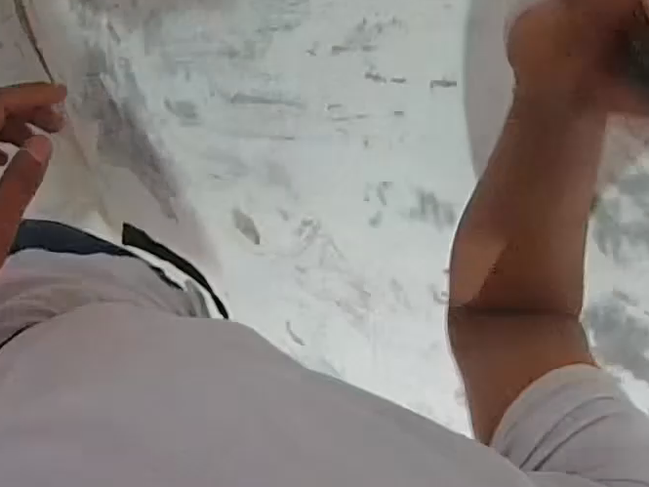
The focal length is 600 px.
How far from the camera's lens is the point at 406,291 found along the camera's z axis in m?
0.68

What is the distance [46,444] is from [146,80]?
0.72m

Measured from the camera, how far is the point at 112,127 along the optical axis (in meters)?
1.04

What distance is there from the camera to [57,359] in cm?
29.1

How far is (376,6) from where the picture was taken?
48.1 cm

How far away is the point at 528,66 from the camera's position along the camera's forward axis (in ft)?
0.74

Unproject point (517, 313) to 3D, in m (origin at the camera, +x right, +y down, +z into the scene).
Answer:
(0.134, 0.048, 0.401)

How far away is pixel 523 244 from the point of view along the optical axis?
1.173 feet

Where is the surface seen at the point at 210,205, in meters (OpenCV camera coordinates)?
(-0.175, -0.058, 0.913)

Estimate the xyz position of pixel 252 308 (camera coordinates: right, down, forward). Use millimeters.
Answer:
(-119, 109, 994)

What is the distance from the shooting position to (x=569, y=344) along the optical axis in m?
0.38

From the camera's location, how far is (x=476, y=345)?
1.344 feet

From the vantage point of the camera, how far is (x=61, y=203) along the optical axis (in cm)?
134.8
